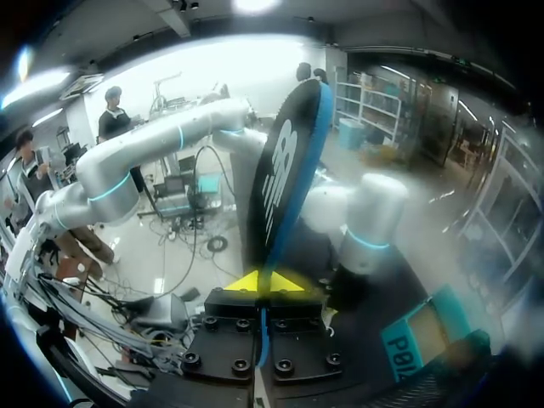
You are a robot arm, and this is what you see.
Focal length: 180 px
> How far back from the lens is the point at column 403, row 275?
approximately 0.55 metres
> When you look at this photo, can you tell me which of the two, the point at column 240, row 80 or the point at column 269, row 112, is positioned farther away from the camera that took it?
the point at column 269, row 112
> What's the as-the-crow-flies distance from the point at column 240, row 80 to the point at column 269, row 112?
approximately 1.13 metres
